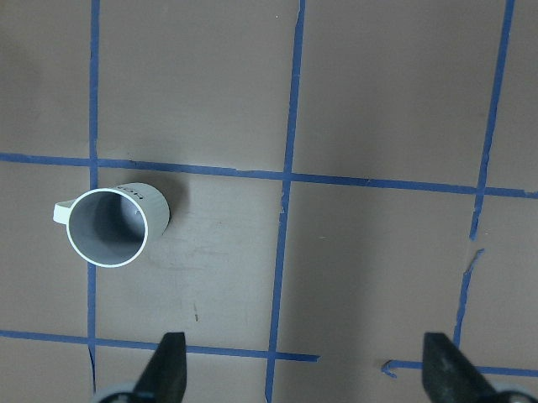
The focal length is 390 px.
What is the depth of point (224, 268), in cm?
50.0
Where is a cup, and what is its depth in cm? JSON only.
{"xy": [111, 222], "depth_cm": 47.9}
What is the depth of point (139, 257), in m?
0.50
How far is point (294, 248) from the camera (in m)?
0.49
